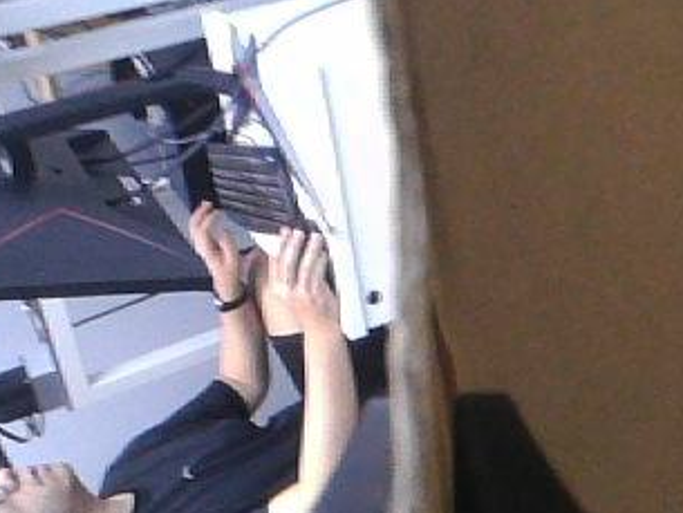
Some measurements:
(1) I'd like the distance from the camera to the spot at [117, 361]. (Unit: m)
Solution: Approximately 2.641 m.
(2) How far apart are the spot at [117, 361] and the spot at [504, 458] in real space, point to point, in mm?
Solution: 2605 mm or so.
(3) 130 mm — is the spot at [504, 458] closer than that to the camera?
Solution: Yes.
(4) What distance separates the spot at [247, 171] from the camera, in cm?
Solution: I'd estimate 153.5 cm.
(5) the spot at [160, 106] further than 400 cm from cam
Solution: No.
